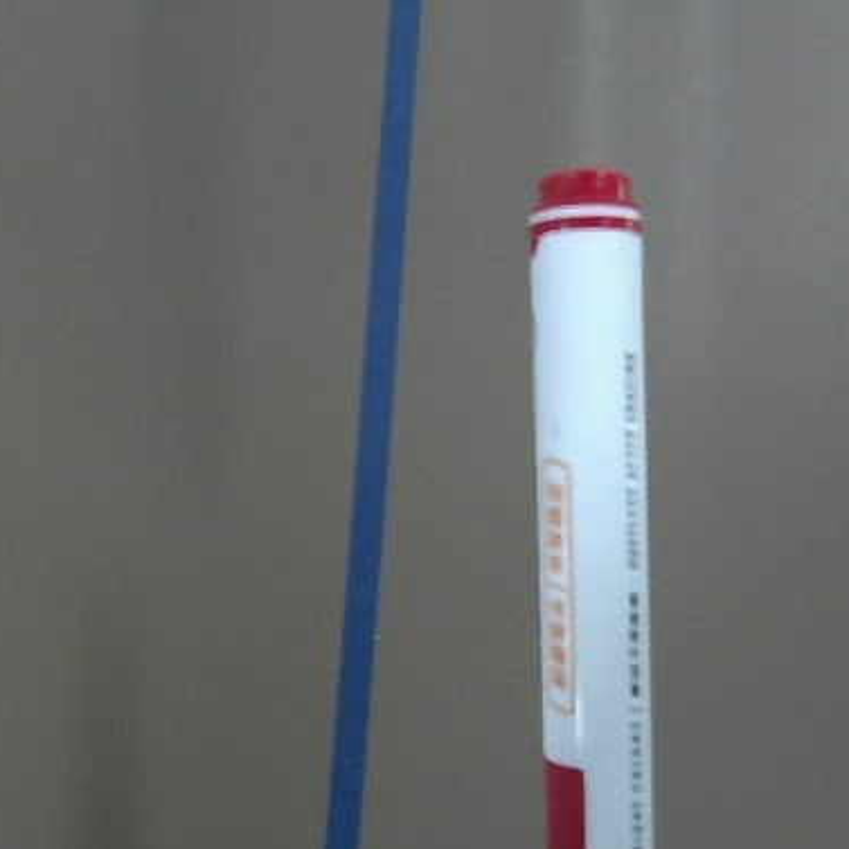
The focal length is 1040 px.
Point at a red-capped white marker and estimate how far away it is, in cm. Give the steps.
Location: (586, 271)
Edge pixels: (538, 571), (646, 568)
Size in the image = sqrt((646 - 538)**2 + (571 - 568)**2) = 108 px
Physical size ~ 1.5 cm
Depth = focal length * physical size / size in the image = 1040 * 1.5 / 108 = 14.4 cm
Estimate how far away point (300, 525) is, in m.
0.330
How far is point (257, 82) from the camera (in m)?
0.345
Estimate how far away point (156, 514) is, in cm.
32.7
